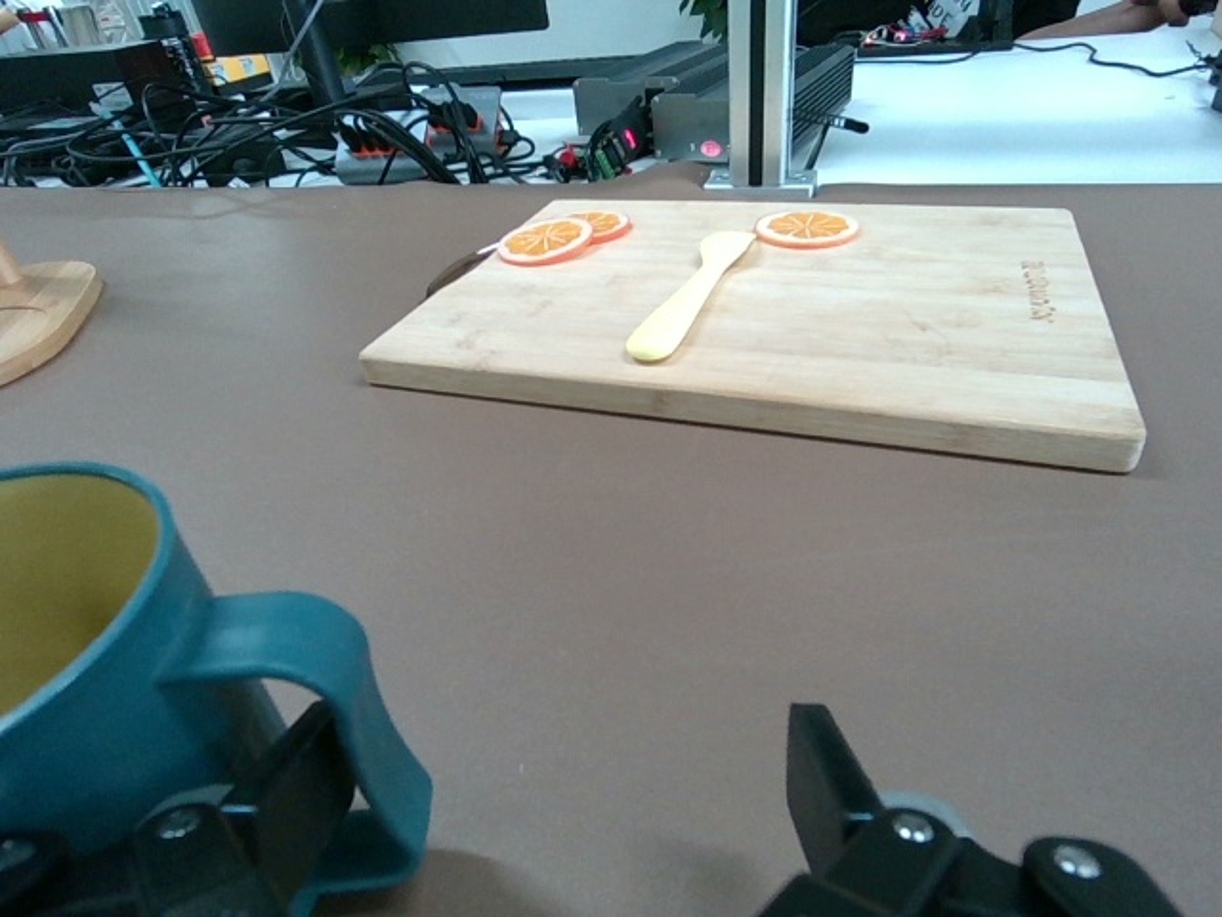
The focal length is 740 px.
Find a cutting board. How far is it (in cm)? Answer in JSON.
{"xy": [948, 333], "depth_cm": 32.1}
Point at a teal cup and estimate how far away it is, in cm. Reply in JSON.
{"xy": [138, 705], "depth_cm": 11.0}
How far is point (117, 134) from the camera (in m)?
0.819
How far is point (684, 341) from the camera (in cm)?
33.6
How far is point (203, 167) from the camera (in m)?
0.766
